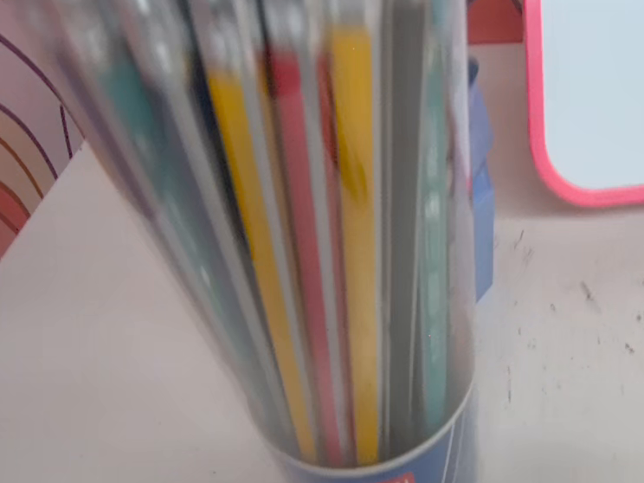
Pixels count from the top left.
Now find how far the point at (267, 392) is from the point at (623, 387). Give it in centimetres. 15.3
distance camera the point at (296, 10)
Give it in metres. 0.071
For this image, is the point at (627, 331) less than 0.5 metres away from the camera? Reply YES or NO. YES
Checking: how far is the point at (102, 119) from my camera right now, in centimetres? 8.5
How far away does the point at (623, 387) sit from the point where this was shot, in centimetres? 20.6
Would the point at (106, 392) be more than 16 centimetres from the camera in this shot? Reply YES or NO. YES
